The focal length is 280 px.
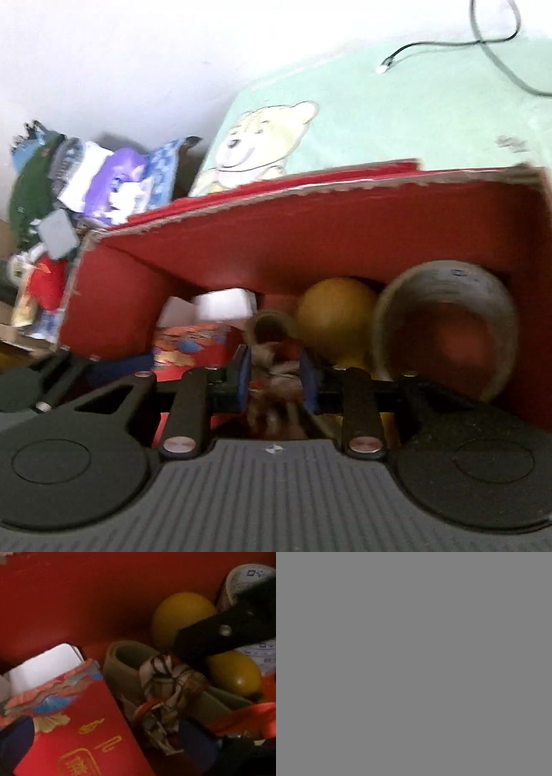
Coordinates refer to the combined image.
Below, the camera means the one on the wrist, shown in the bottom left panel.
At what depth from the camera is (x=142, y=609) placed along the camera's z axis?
8.96 inches

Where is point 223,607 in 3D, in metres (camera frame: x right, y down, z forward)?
(0.067, -0.043, 0.210)

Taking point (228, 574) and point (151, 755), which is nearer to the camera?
point (151, 755)

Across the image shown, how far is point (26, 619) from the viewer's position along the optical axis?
0.609 feet

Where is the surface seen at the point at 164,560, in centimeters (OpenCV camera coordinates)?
(1.9, -7.1, 18.5)

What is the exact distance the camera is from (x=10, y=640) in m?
0.198

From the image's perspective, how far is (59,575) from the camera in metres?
0.163

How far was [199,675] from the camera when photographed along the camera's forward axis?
0.185 meters

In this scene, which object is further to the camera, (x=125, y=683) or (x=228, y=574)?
(x=228, y=574)

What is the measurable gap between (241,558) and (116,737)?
17.1cm

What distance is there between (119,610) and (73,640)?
0.047m

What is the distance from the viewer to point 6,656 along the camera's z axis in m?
0.213

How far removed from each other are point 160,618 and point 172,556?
0.047m

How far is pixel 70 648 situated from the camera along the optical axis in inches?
8.85

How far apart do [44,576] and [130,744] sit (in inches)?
4.46

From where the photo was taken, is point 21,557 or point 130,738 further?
point 130,738

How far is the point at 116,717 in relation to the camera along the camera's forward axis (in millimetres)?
171
